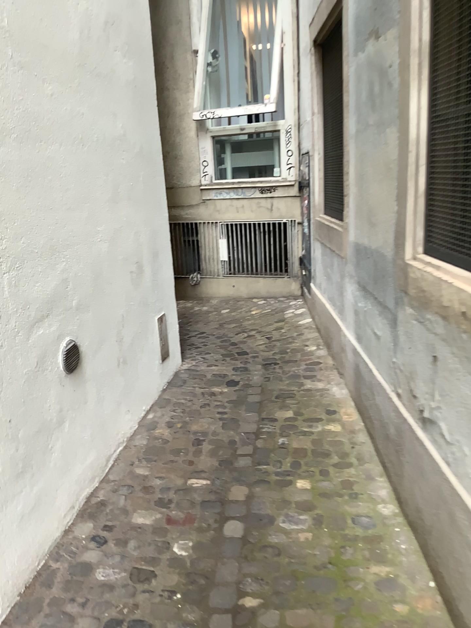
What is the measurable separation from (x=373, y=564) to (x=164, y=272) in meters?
2.19

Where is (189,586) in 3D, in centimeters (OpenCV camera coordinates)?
(-17, 102, 190)

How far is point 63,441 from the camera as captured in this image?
2207mm

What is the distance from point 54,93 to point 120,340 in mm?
1233

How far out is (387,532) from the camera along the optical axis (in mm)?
2064

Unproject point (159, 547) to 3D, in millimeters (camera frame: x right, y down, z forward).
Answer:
(-300, 960, 2088)

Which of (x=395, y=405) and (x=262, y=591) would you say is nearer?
(x=262, y=591)

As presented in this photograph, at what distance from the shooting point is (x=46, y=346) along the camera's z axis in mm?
2070

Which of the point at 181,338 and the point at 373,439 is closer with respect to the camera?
the point at 373,439

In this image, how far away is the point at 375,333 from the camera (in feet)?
8.17

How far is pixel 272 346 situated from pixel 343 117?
5.97 ft

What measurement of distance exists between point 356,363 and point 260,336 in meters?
1.47

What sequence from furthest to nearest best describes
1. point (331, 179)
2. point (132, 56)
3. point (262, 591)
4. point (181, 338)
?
point (181, 338) → point (331, 179) → point (132, 56) → point (262, 591)

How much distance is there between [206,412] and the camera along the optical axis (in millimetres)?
3092

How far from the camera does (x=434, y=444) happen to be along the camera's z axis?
1773 millimetres

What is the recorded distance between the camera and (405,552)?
6.42ft

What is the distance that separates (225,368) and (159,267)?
2.88 ft

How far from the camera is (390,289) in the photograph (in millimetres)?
2201

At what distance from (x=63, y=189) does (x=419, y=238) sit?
57.5 inches

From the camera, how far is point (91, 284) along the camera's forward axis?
2.44 metres

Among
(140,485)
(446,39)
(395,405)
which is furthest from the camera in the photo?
(140,485)

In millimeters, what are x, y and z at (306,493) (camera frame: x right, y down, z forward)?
(324, 835, 2342)

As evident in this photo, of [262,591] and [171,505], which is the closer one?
[262,591]
